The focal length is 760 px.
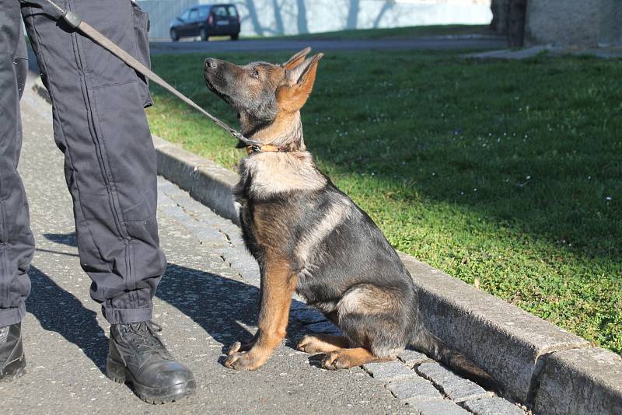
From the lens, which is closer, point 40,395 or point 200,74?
point 40,395

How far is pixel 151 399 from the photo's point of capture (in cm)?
292

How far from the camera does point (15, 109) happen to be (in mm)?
2969

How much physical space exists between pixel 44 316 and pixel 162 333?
0.63 meters

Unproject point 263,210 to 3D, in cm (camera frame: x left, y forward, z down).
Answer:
(21, 333, 1)

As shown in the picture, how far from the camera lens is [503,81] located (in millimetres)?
8898

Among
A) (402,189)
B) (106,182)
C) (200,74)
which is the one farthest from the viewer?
(200,74)

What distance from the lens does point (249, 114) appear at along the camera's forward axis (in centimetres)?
355

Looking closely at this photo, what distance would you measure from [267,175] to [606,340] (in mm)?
1625

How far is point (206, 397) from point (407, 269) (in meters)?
1.35

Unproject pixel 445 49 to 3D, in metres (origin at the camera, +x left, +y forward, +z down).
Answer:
(-3.00, 16.83, -3.52)

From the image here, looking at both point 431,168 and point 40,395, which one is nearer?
point 40,395

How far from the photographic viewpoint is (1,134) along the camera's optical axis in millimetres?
2916

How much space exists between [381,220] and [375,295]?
163cm

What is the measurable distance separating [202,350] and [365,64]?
9.38 meters

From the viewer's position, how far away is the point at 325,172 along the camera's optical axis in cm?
614

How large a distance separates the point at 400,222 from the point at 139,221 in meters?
2.26

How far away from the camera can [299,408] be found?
294cm

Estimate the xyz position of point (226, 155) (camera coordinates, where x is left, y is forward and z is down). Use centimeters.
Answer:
(76, 678, -46)

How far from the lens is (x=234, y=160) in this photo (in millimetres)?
6590

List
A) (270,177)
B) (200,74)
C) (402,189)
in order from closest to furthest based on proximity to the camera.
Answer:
(270,177) < (402,189) < (200,74)

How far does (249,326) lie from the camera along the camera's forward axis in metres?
3.77

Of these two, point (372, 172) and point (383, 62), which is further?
point (383, 62)
